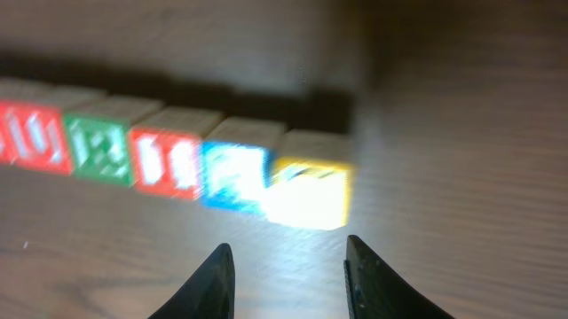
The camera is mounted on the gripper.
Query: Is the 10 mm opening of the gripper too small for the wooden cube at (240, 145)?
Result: yes
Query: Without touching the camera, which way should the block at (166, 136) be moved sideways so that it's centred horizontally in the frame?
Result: right
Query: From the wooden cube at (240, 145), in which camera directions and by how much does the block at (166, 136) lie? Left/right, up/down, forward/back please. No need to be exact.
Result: 30 mm left / 4 mm up / 3 mm forward
